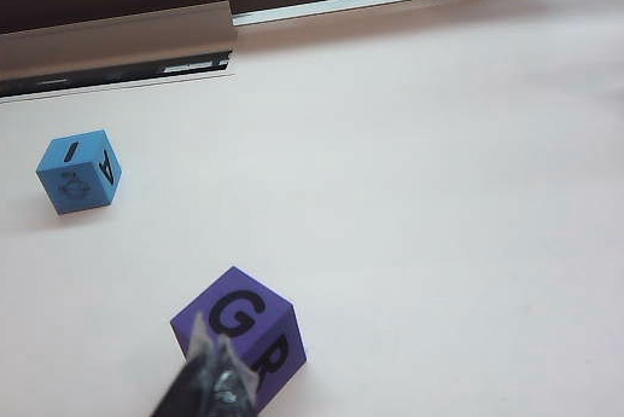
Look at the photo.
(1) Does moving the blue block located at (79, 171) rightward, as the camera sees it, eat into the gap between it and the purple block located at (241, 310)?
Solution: yes
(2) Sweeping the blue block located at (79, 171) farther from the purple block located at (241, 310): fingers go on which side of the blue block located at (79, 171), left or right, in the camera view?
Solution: right
